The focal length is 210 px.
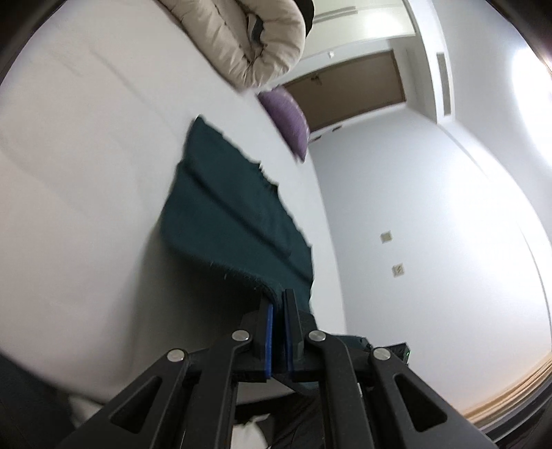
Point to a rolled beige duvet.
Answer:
(248,38)

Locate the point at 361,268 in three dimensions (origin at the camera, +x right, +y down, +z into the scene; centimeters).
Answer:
(71.7, 25.3, 170.4)

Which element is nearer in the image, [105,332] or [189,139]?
[105,332]

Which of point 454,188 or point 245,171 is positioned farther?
point 454,188

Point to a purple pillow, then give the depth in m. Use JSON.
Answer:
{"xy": [290, 121], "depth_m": 0.889}

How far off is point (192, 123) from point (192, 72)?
19.8cm

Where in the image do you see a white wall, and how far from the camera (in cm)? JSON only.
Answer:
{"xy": [431, 225], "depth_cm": 152.5}

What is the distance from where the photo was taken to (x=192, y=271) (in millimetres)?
250

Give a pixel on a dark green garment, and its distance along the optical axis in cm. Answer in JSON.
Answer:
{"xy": [228, 214], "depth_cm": 34.0}

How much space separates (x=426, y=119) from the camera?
2036mm

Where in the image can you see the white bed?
(86, 173)

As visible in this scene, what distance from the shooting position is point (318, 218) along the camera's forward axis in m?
0.99

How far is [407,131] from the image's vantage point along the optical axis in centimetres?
212.5

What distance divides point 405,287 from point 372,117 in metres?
2.47

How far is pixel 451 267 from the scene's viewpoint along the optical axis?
1.29m

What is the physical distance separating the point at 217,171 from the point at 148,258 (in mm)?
199

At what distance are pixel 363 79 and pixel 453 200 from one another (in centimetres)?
199.8

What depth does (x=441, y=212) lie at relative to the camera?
1511 millimetres

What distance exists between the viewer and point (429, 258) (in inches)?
56.26

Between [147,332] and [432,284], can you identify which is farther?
[432,284]

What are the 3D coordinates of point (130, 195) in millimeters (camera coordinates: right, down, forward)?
(-163, -48, 193)

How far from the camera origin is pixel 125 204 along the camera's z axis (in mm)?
185
